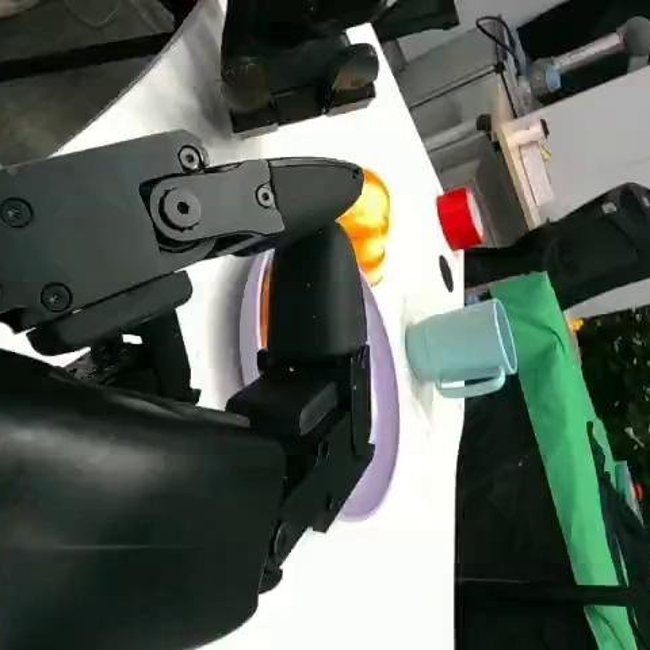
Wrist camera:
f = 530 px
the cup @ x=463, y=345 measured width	4.5 in
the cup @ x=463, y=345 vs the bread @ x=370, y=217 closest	the bread
